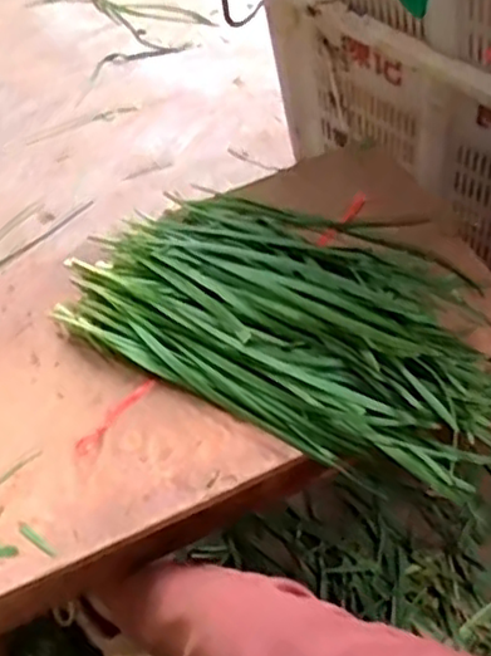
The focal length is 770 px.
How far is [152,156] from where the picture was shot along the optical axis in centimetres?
117.6

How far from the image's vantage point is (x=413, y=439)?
1.964 feet

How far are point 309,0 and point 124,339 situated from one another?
1.453 feet

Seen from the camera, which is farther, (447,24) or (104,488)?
(447,24)

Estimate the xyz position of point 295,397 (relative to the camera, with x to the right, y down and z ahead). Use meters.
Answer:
(0.040, 0.054, 0.597)

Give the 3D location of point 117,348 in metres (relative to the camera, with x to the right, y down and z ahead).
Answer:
(-0.105, 0.017, 0.647)

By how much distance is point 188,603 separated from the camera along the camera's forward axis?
1.702 ft

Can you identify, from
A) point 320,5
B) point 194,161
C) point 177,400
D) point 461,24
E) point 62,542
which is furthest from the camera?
point 194,161

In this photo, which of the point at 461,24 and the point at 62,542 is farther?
the point at 461,24

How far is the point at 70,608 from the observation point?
75.6 centimetres

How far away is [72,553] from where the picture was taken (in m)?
0.573

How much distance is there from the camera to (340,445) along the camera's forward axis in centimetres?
59.4

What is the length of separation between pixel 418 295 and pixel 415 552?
31.8cm

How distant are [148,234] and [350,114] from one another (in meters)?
0.369

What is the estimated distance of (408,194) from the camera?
72.2cm

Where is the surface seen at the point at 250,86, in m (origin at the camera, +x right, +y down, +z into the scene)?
(0.009, -0.383, 1.228)

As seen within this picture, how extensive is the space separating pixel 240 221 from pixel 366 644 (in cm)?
39.1

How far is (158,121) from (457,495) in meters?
0.825

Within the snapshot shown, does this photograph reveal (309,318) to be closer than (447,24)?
Yes

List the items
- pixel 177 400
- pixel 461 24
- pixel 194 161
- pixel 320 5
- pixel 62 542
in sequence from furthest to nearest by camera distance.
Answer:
pixel 194 161 > pixel 320 5 > pixel 461 24 > pixel 177 400 > pixel 62 542

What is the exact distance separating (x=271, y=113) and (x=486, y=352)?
2.253 feet

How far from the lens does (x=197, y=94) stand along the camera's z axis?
1.228 meters

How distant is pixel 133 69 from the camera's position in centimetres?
126.3
